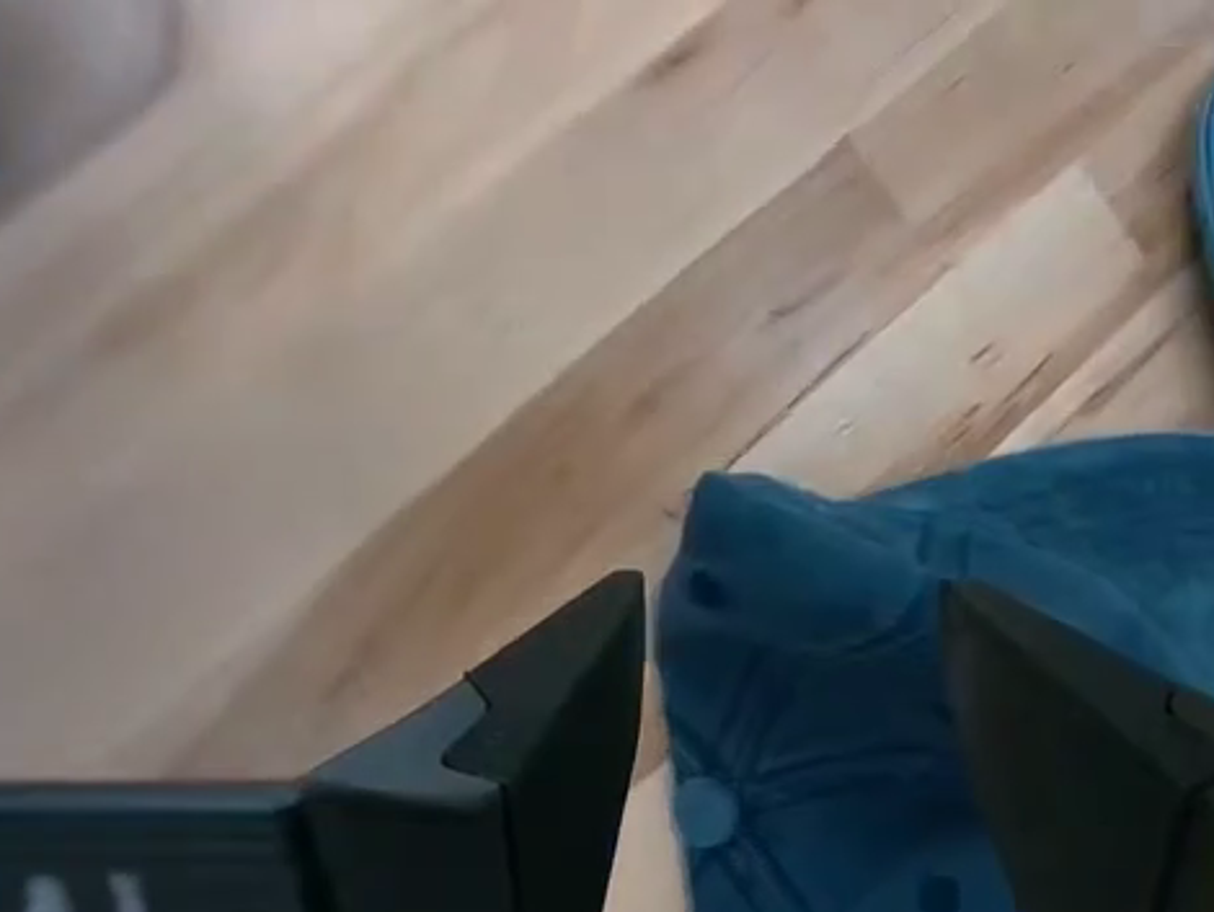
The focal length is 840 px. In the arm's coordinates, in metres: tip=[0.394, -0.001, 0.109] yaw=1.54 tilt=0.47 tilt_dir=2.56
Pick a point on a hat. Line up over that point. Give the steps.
Hat: at (1181, 541)
Going straight down, the gripper lands at: (682, 575)
Gap right in the picture ≈ 0.122 m
Gap up in the picture ≈ 0.007 m
Picture right, in the arm's axes = (cos(yaw), sin(yaw)) = (cos(1.54), sin(1.54)) = (0.031, 1.000)
Picture up, in the arm's axes = (-sin(yaw), cos(yaw)) = (-1.000, 0.031)
Move = gap right × picture right + gap up × picture up = 0.122 × (0.031, 1.000) + 0.007 × (-1.000, 0.031) = (-0.003, 0.122) m
New position = tip + move = (0.394, -0.001) + (-0.003, 0.122) = (0.391, 0.121) m
Length of the move = √((-0.003)² + 0.122²) = 0.122 m
Already lined up (within 0.02 m)? 0.122 ≥ 0.02, so no
